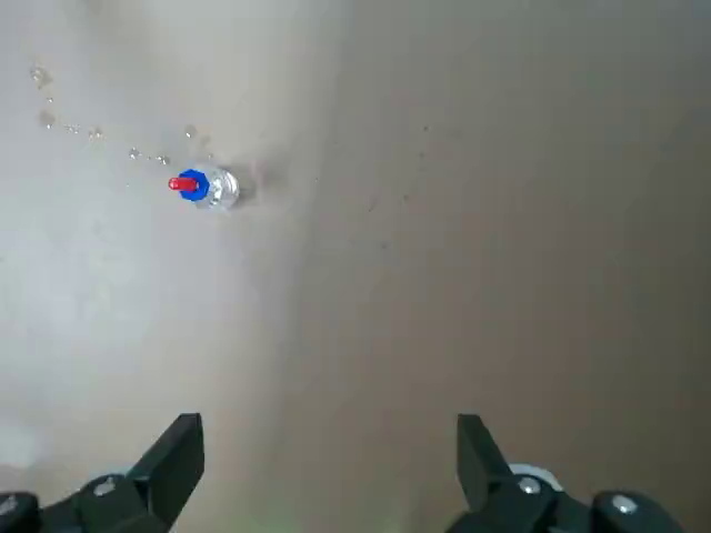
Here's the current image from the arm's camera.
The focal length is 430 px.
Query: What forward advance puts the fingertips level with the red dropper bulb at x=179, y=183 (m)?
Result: About 0.335 meters, forward only.
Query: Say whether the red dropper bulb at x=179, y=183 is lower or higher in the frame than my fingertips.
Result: In the frame, the red dropper bulb at x=179, y=183 appears higher than the fingertips.
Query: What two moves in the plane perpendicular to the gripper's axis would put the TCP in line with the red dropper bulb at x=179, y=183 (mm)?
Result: Shift 190 millimeters to the left and 111 millimeters up.
